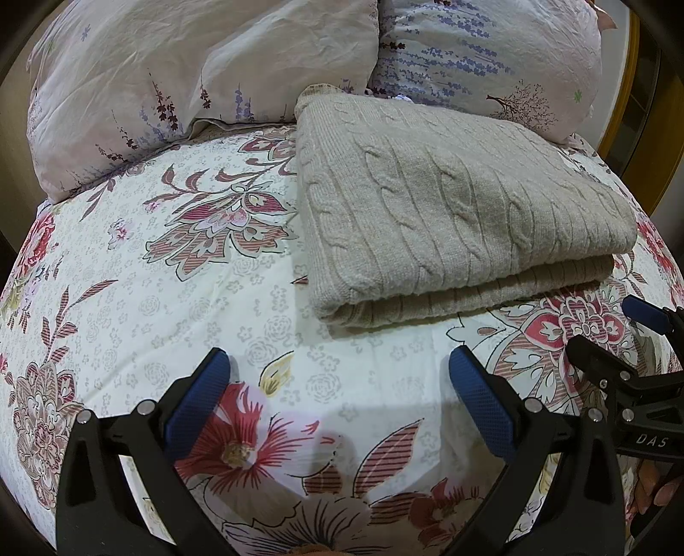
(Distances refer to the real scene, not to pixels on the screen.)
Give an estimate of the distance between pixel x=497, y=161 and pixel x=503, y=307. Around 8.1cm.
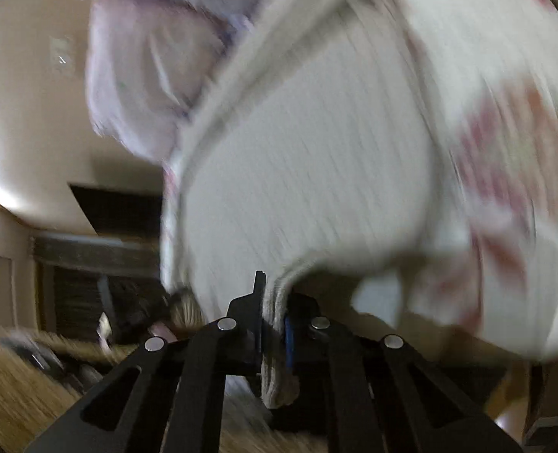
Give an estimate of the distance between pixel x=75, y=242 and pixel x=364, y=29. Around 372.1cm.
